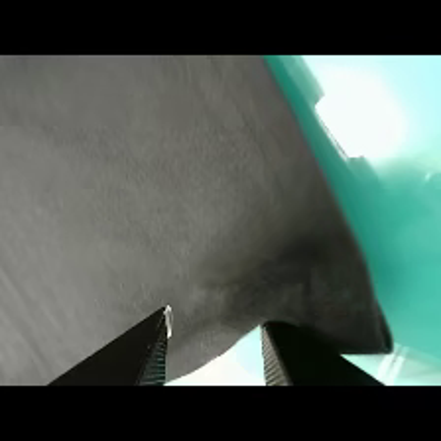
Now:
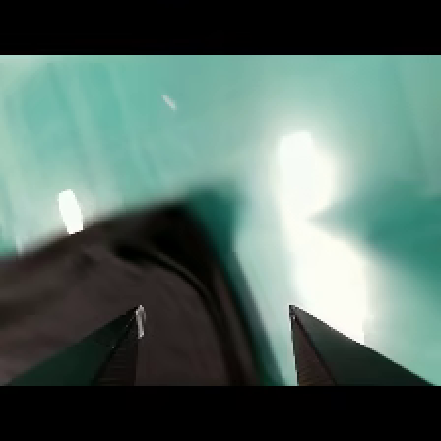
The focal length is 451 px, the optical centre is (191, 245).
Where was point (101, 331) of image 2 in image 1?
on the gripper
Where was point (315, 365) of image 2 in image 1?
on the gripper
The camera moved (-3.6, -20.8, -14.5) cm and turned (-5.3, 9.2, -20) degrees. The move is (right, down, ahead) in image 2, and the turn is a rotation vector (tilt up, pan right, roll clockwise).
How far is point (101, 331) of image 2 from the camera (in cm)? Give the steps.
In image 1: it moves with the camera, so can't triangulate
Estimated depth ≈ 14.2 cm
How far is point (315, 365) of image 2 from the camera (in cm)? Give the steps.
In image 1: it moves with the camera, so can't triangulate
Estimated depth ≈ 13.6 cm
